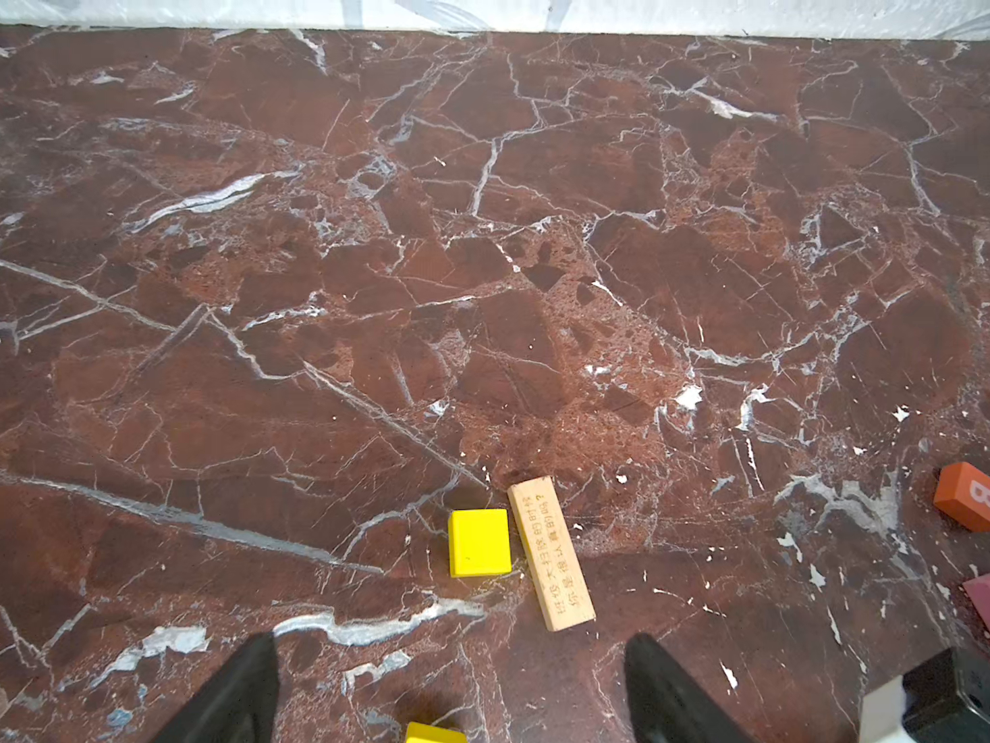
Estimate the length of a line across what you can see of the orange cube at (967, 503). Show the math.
Physical size ≈ 3.4 cm
Opposite edges: (956, 520), (986, 475)
Size in the image = √((986 - 956)² + (520 - 475)²) = 54 px
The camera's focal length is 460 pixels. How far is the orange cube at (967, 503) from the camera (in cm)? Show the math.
Distance = focal length · physical size / size in the image = 460 · 3.4 / 54 = 29.0 cm
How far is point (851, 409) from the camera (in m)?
0.323
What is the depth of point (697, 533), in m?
0.281
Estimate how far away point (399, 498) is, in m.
0.273
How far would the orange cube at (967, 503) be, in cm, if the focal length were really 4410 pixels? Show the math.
Distance = focal length · physical size / size in the image = 4410 · 3.4 / 54 = 277.7 cm
